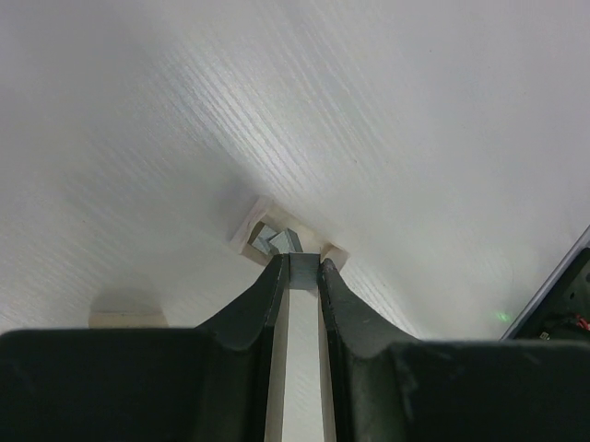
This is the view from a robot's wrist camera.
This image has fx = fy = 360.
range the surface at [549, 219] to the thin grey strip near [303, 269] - 259 millimetres.
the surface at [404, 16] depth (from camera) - 188 millimetres.
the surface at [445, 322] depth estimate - 263 millimetres.
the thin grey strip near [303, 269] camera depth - 139 millimetres.
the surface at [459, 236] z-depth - 248 millimetres.
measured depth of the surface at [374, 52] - 185 millimetres.
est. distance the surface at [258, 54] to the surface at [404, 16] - 86 millimetres.
